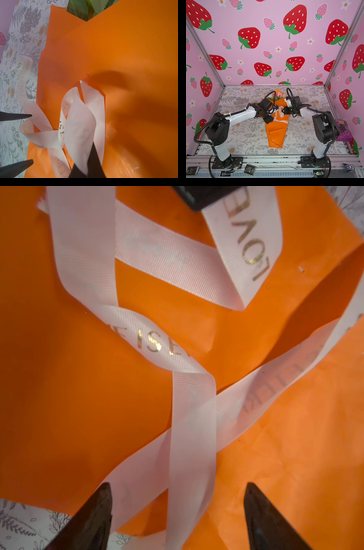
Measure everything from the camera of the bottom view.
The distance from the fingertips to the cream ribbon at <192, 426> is 34 mm.
